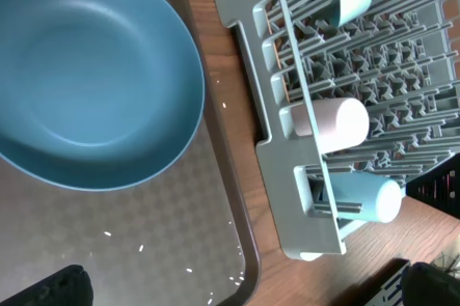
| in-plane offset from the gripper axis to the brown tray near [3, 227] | left 20 cm, down 10 cm |
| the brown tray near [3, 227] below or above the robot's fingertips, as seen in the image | above |
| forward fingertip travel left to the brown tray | 16 cm |
